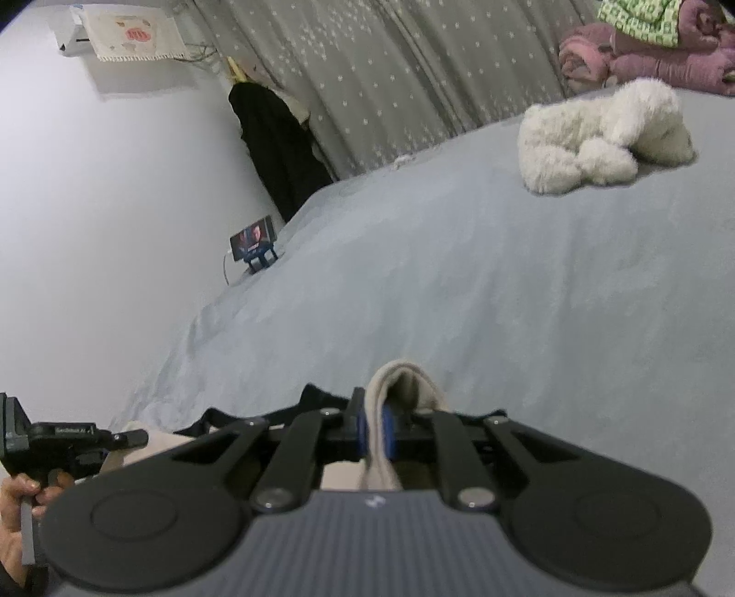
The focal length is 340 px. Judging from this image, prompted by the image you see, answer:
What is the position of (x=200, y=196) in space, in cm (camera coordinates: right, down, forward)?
(-99.5, -68.8, 169.3)

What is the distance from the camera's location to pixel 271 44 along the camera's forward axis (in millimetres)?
1790

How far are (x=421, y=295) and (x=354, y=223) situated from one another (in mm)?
459

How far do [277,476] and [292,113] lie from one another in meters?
2.322

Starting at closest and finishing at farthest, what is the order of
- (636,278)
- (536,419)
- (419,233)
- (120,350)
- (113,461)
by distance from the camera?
(536,419) < (636,278) < (113,461) < (419,233) < (120,350)

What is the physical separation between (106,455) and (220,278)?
157.3cm

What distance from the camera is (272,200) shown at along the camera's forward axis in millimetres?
2310

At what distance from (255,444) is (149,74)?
251.6 centimetres

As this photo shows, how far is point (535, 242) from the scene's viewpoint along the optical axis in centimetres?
30.8

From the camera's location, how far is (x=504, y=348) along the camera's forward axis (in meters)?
0.222

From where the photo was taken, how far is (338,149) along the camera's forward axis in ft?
7.177

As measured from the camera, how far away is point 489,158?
2.191 ft

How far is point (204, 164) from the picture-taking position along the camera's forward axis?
1762 millimetres

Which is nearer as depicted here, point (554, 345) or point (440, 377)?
point (554, 345)

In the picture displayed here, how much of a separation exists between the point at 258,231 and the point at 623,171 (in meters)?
0.842

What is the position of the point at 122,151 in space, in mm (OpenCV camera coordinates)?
(-1280, -839, 1232)

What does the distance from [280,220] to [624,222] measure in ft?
7.673

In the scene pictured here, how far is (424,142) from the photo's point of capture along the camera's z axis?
205.1 cm

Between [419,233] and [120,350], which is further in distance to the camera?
[120,350]

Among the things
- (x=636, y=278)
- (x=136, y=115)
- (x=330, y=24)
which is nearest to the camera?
(x=636, y=278)

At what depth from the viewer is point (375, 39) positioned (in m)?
1.689

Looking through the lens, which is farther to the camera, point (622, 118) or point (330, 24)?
point (330, 24)

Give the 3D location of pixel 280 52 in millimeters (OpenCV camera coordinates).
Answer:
(-672, -1883, 1824)
